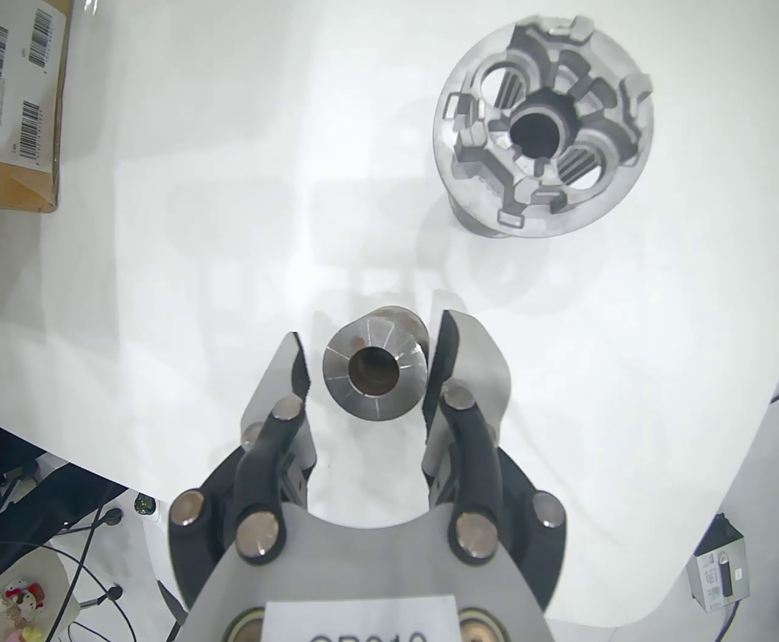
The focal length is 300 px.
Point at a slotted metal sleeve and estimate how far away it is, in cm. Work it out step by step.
Position in the image: (339, 376)
Edges: (322, 364), (427, 364)
Size in pixels = 427 − 322 = 105 px
Physical size ≈ 3.7 cm
Distance = focal length × physical size ÷ size in pixels = 300 × 3.7 ÷ 105 = 10.6 cm
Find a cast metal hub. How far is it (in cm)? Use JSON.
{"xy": [543, 128], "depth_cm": 7.7}
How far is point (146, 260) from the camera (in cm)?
17.6
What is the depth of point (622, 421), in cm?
13.5
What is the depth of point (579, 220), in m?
0.08
